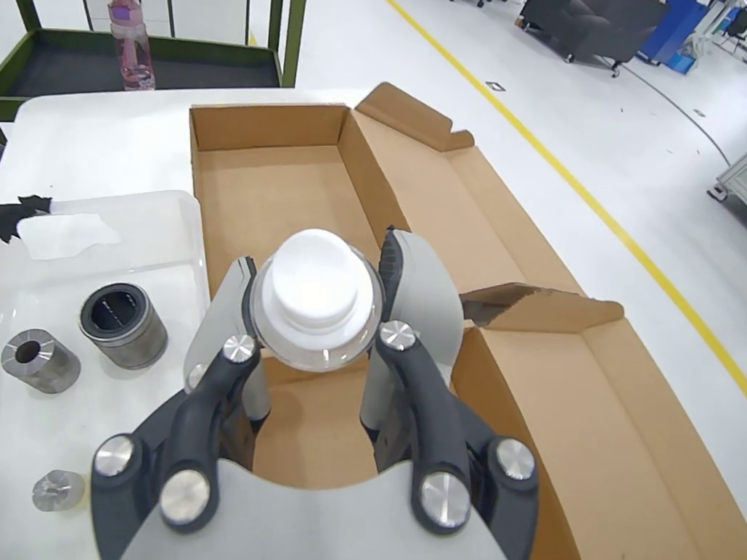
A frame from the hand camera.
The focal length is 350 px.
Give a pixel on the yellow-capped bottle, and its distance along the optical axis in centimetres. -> Not in the image.
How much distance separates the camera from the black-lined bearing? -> Roughly 26 cm.
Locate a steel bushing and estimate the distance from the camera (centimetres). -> column 39, row 363, 25 cm
